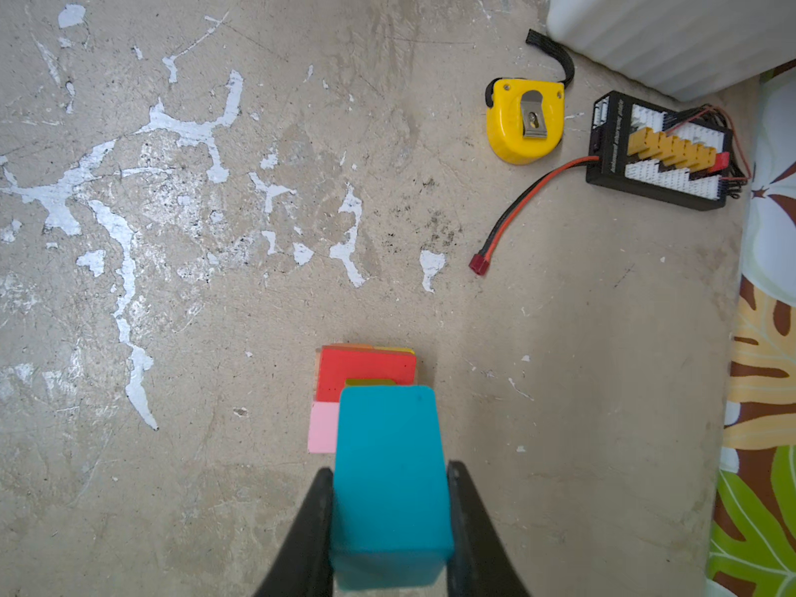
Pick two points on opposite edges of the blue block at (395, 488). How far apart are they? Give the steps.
Physical size: about 2.8 cm
Endpoints: (334, 488), (447, 488)
Apparent size = 447 - 334 = 113 px
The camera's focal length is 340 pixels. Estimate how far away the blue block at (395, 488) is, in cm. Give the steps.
Distance from the camera = focal length * physical size / apparent size = 340 * 2.8 / 113 = 8.4 cm
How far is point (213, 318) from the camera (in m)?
0.23
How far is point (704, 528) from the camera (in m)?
0.33
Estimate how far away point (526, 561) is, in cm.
28.7
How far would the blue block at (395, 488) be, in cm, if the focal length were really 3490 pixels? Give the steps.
Distance from the camera = focal length * physical size / apparent size = 3490 * 2.8 / 113 = 86.5 cm
